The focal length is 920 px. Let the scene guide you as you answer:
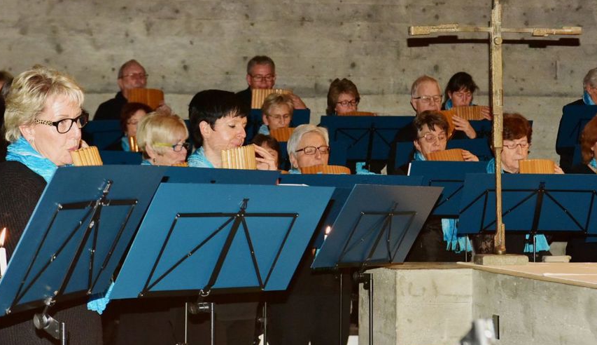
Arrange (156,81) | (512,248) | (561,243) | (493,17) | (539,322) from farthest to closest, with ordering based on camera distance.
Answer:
1. (156,81)
2. (561,243)
3. (512,248)
4. (493,17)
5. (539,322)

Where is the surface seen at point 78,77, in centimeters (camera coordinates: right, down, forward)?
(-224, -97, 940)

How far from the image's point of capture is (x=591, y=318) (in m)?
3.42

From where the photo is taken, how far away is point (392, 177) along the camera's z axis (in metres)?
4.65

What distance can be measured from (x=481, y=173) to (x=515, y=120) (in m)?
1.18

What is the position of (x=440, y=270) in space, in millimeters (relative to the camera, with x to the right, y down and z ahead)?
(680, 467, 4363)

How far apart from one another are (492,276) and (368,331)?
0.91 meters

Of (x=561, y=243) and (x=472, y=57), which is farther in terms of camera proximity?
(x=472, y=57)

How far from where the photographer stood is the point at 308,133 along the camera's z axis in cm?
603

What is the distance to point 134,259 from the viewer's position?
3.19 m

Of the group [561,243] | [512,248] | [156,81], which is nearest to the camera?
[512,248]

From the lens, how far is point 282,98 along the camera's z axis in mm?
7402

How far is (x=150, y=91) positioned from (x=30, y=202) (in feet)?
18.1

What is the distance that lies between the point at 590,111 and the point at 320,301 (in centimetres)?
385

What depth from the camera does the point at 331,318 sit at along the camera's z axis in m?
5.03

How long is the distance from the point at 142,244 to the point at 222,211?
0.31 m

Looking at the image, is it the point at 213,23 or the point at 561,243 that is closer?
the point at 561,243

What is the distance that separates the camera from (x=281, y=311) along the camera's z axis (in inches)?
195

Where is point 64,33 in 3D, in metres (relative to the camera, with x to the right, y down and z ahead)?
(-2.38, -1.42, 9.42)

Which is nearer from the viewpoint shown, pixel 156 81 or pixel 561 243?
pixel 561 243

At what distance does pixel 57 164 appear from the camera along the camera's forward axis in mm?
3086

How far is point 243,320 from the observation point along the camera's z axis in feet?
14.1

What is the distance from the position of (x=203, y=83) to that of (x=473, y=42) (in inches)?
118
